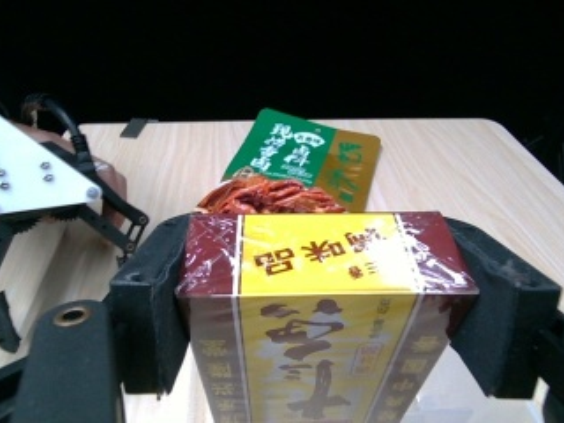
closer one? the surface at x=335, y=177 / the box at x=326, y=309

The box at x=326, y=309 is closer.

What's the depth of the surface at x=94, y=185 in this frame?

Roughly 21.7 cm.

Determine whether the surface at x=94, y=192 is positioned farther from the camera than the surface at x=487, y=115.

no

